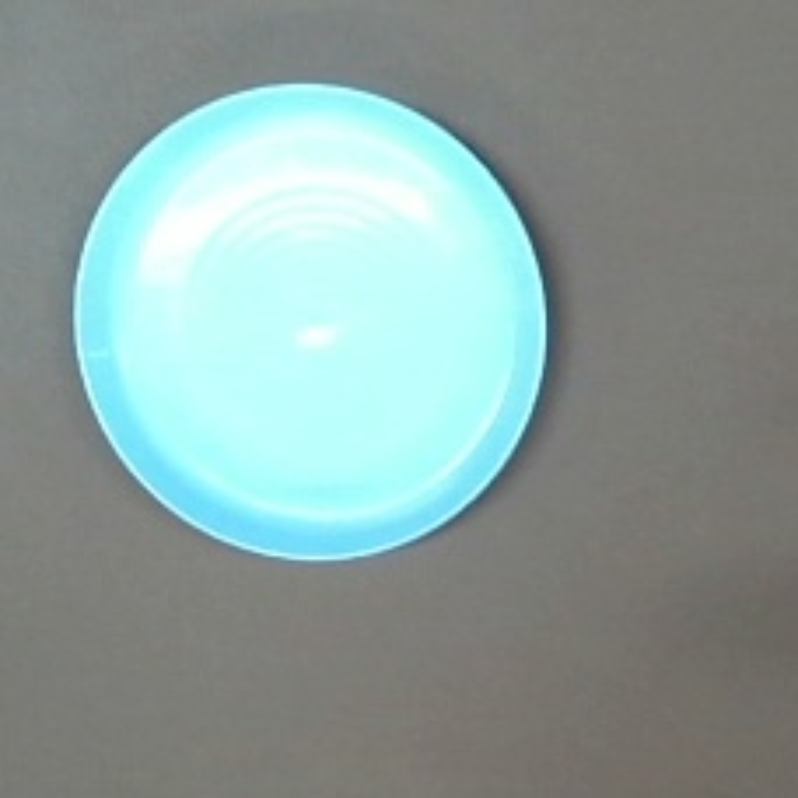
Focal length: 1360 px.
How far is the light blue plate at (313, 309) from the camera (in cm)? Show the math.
True size ≈ 18.6 cm
Edge pixels: (309, 85), (309, 558)
Size in the image = 558 - 85 = 473 px
Distance = focal length * true size / size in the image = 1360 * 18.6 / 473 = 53.5 cm
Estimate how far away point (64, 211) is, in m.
0.541
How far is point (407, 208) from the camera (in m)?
0.533
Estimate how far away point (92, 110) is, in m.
0.534
